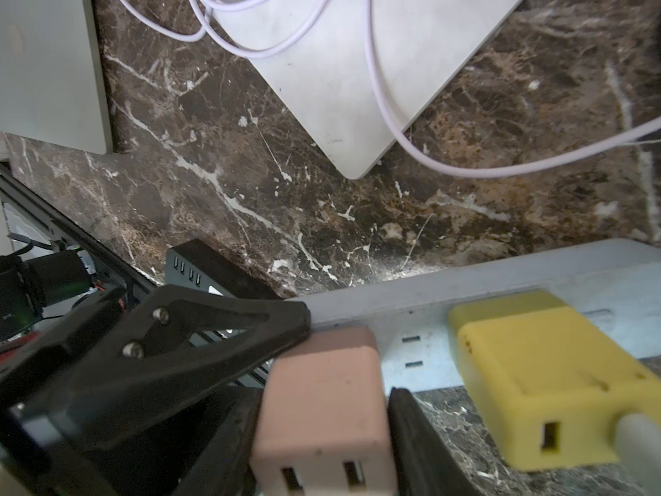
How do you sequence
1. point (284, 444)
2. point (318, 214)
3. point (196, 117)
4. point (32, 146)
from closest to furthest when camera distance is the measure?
1. point (284, 444)
2. point (318, 214)
3. point (196, 117)
4. point (32, 146)

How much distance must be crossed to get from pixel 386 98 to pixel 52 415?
188 mm

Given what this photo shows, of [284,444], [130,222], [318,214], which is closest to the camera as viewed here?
[284,444]

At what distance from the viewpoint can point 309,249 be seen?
23.0cm

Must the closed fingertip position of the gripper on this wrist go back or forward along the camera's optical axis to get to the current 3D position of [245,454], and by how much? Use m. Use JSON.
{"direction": "back", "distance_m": 0.023}

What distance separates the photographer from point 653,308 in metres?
0.116

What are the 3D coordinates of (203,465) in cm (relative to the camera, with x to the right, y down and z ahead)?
(-2.9, 4.7, 6.4)

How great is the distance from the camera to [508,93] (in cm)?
14.6

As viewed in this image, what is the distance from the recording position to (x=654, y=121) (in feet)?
0.376

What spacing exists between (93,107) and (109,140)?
0.107 ft

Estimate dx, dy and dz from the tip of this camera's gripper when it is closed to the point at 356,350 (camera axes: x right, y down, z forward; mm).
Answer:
(10, -15, 6)

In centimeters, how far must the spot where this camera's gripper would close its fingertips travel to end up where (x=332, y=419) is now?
1.8

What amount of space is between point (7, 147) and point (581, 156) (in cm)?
74.0

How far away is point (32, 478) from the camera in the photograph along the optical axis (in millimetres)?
89

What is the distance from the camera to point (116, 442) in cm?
8.9

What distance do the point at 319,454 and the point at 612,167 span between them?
176 mm

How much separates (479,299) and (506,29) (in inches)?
4.97

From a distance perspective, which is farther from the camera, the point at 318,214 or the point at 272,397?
the point at 318,214

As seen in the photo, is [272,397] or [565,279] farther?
[565,279]

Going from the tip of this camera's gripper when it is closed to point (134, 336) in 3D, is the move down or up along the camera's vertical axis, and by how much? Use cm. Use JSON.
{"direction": "up", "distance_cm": 1.9}

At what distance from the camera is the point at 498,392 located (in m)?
0.083

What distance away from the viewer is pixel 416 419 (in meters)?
0.079

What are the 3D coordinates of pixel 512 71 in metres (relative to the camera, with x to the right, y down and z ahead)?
(0.093, -0.084, 0.143)

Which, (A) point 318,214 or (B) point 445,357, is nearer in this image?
(B) point 445,357

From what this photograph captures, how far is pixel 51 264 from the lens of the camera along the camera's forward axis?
0.360 meters

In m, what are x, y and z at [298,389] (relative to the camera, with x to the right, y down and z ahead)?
(-0.010, 0.042, 0.089)

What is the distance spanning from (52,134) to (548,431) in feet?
1.729
